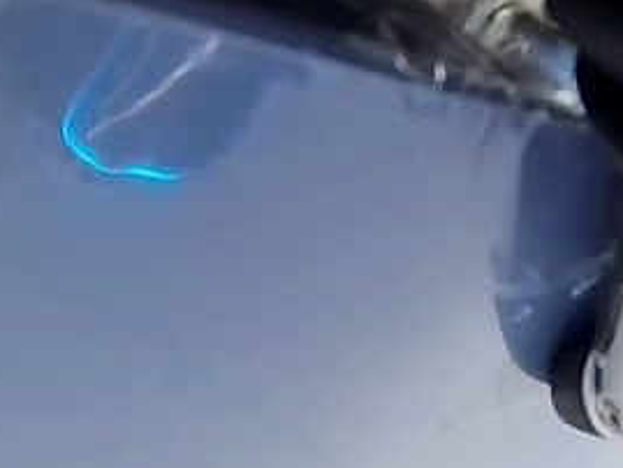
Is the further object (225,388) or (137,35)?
(225,388)

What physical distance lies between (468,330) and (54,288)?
2.04 inches

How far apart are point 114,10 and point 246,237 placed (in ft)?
0.08

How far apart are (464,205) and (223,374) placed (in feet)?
0.12

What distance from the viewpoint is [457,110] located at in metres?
0.07

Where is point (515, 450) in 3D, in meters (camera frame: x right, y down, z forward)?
(0.034, 0.036, 0.113)

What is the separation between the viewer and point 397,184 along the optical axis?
7.2 cm

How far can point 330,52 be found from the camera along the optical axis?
0.212 ft

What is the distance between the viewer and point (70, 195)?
0.07 meters

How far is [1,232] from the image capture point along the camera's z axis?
69 mm

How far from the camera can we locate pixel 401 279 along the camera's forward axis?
0.09 meters

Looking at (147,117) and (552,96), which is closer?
(147,117)

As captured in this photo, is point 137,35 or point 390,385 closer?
point 137,35

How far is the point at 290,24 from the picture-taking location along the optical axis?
0.213 feet

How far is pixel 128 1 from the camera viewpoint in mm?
62

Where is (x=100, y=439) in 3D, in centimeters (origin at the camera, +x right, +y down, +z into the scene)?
(-2.5, 2.5, 8.9)

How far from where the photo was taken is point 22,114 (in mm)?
64

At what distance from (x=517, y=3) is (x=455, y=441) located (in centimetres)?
6.5

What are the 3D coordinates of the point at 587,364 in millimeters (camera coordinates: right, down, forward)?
(41, 19, 99)

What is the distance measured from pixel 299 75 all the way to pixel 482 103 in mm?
22

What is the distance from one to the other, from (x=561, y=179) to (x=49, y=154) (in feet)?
0.20
